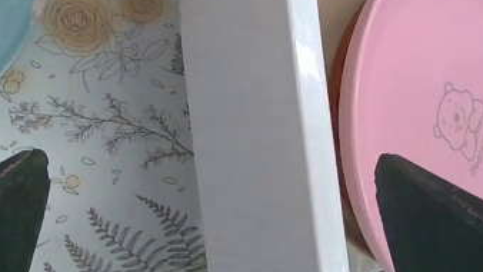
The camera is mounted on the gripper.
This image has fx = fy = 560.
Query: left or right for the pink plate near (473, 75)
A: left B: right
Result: B
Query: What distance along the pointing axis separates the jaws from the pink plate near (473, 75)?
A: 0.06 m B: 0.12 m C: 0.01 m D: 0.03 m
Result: B
